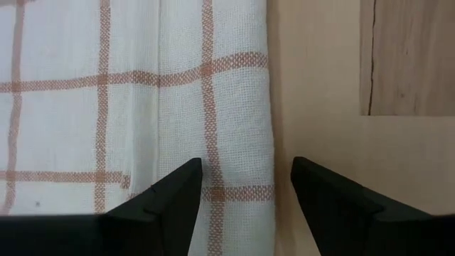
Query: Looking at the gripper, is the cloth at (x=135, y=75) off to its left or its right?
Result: Left.
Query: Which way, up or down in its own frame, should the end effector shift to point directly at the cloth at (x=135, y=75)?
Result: Up.
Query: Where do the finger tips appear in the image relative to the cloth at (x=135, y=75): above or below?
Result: Below.
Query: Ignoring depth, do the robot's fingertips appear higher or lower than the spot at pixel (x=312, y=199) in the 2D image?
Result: Higher.
